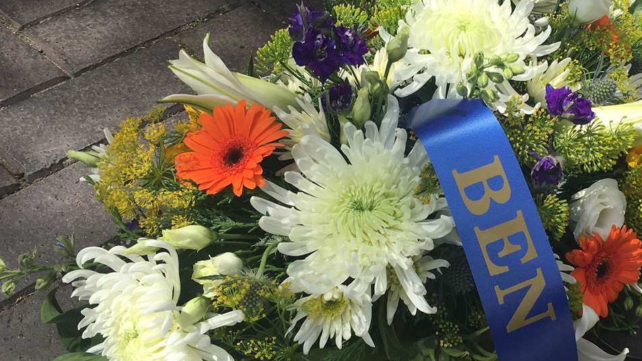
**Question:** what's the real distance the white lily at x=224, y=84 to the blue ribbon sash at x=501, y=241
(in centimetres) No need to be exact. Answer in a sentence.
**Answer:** The Euclidean distance from the white lily at x=224, y=84 to the blue ribbon sash at x=501, y=241 measures 18 cm.

